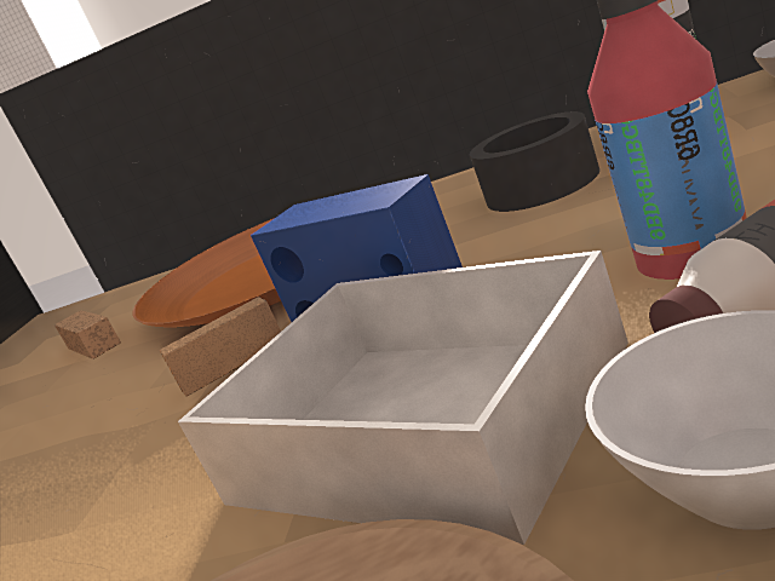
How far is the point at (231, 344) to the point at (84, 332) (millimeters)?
224 millimetres
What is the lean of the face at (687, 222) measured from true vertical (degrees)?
0°
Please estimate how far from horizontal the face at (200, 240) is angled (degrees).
90°
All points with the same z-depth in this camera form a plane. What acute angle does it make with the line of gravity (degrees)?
20°
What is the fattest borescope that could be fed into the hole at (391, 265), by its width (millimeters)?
16 millimetres
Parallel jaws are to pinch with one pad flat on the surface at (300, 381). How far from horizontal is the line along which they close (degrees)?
0°
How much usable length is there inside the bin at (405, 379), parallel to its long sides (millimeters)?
160 millimetres
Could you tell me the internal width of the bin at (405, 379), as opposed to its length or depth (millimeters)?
131 millimetres
